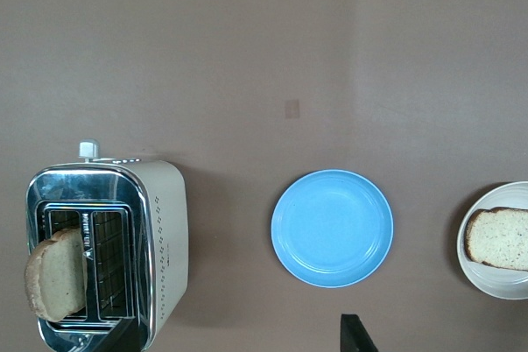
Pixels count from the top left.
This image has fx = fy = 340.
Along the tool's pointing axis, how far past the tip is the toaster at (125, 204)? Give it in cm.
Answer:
23.7 centimeters
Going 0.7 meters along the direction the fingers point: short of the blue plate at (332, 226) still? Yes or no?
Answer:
No
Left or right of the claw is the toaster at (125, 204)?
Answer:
Left
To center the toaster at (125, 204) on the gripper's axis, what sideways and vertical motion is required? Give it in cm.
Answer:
Left: 15.3 centimeters, up: 3.1 centimeters
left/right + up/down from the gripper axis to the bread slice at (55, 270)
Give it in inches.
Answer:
Left: 9.1 inches, down: 1.7 inches
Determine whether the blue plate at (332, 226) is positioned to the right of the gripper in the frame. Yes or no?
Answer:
Yes
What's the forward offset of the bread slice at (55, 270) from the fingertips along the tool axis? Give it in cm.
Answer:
22.3 centimeters
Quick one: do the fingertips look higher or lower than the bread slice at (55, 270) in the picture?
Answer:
Lower
